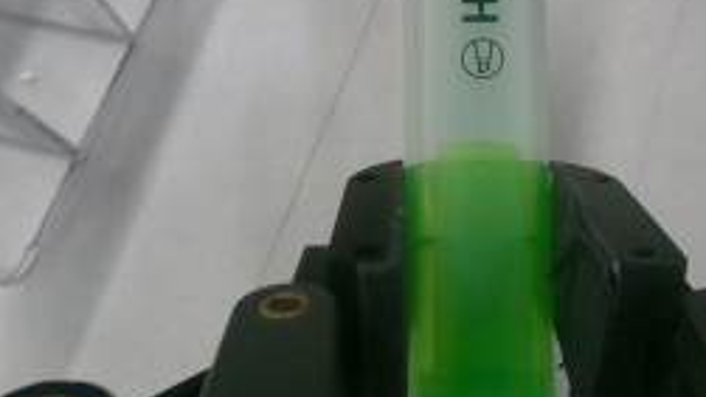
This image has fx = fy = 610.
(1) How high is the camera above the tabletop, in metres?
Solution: Approx. 0.160m.
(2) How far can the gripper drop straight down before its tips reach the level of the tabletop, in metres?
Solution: Approx. 0.058m.
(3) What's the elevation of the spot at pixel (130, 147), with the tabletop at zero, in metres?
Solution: Approx. 0.000m.
